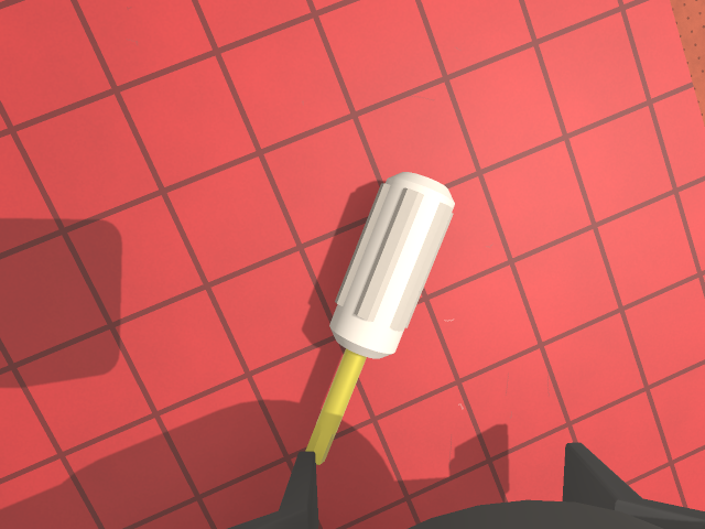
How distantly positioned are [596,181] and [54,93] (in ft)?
0.53

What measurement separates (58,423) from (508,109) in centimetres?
16.3

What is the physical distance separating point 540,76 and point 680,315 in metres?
0.09

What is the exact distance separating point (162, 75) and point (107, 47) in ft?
0.05

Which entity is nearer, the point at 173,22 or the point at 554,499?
the point at 173,22

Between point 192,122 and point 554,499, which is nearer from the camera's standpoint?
point 192,122

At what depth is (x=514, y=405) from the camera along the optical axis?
13.3cm

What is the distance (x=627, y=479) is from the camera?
0.14 meters

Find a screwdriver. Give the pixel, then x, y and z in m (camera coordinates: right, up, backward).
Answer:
(382, 285), at (0.008, -0.005, -0.103)

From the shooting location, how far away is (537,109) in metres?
0.12

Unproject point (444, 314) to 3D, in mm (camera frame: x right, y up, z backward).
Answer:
(29, -16, -127)

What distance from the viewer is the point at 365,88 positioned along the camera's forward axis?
118mm

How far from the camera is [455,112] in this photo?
4.78 inches

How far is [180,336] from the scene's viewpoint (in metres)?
0.12

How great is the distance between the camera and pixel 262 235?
11.9cm

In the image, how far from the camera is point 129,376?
119 mm

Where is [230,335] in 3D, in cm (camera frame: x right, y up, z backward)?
(-3.6, -2.1, -12.1)
